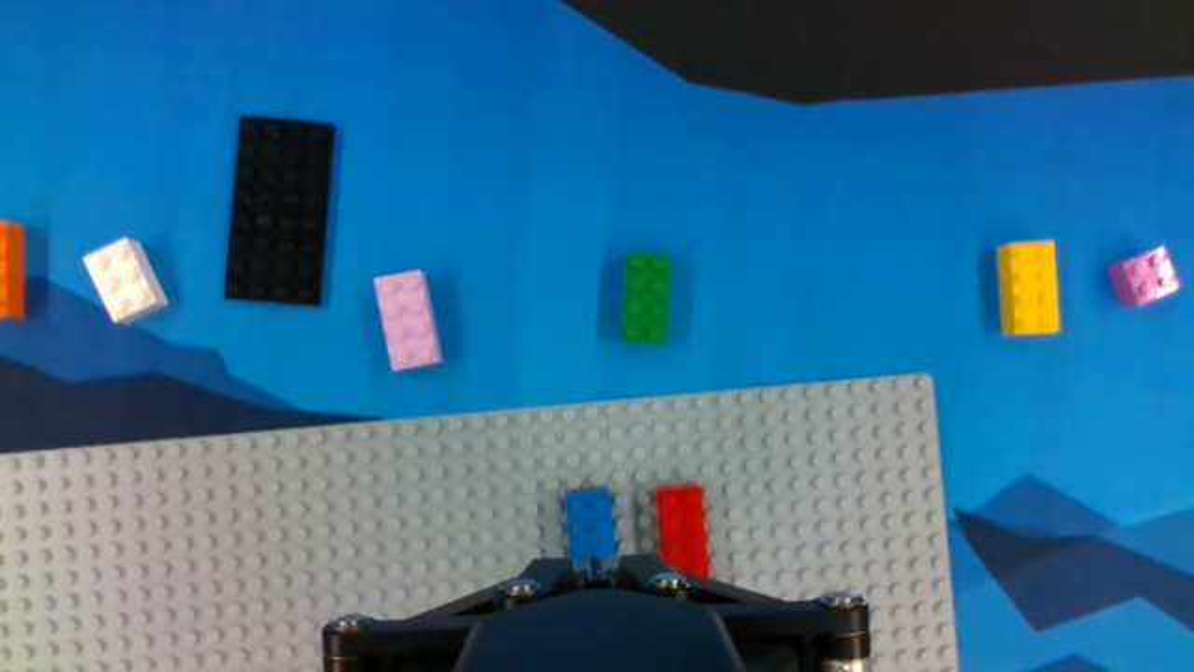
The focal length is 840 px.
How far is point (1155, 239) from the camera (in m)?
0.303
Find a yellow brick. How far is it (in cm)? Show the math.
Pixel: (1027, 260)
Opposite edges: (1025, 243), (1031, 334)
Span in the image = √((1031 - 1025)² + (334 - 243)²) = 91 px
True span ≈ 3.2 cm
Depth = focal length · true span / span in the image = 840 · 3.2 / 91 = 29.5 cm
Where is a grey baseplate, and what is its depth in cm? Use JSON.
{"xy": [189, 547], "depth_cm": 28.6}
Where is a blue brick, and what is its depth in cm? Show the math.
Pixel: (586, 503)
Opposite edges: (567, 526), (613, 522)
Span in the image = √((613 - 567)² + (526 - 522)²) = 46 px
True span ≈ 1.6 cm
Depth = focal length · true span / span in the image = 840 · 1.6 / 46 = 29.2 cm
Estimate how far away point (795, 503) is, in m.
0.293
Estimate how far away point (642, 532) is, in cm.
29.1
